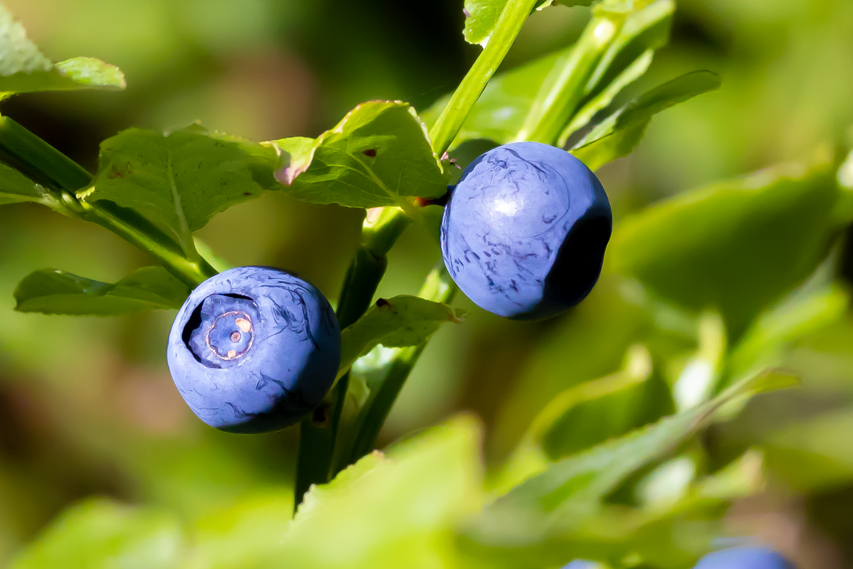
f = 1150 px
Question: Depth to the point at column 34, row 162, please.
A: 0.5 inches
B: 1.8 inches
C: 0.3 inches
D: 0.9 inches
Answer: B

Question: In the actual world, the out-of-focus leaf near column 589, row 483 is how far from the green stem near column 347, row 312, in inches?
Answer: 0.5 inches.

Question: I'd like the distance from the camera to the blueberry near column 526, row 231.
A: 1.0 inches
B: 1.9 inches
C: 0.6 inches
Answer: B

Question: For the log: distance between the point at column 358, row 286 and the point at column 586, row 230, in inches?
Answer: 0.4 inches.

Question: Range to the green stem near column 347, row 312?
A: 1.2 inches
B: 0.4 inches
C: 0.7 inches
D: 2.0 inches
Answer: D

